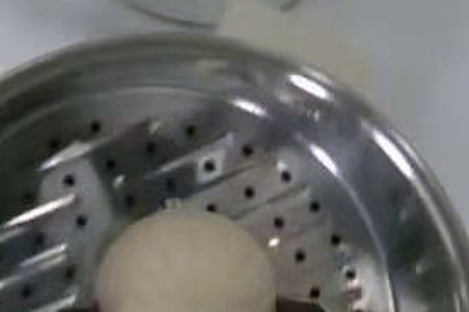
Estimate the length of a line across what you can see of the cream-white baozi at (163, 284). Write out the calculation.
Real span ≈ 7.3 cm
Opposite edges: (94, 286), (275, 281)
Span in the image = √((275 − 94)² + (286 − 281)²) = 181 px
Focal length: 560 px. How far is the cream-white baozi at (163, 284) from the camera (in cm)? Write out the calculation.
Depth = focal length × real span / span in the image = 560 × 7.3 / 181 = 22.6 cm
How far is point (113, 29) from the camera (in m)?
0.475
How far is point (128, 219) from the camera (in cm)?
31.4
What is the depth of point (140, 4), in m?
0.475
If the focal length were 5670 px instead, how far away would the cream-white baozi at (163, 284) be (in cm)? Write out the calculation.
Depth = focal length × real span / span in the image = 5670 × 7.3 / 181 = 228.7 cm
